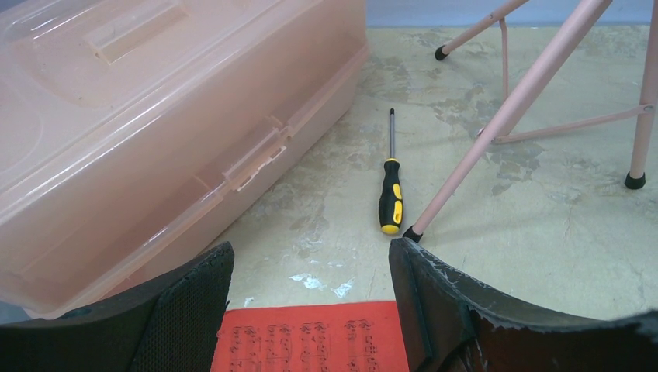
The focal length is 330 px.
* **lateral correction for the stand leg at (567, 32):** Right.
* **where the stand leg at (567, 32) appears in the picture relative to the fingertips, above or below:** Above.
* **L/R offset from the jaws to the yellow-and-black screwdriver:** 0.078 metres to the right.
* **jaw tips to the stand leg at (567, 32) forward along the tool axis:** 0.179 metres.
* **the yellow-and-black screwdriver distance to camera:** 0.408 metres.
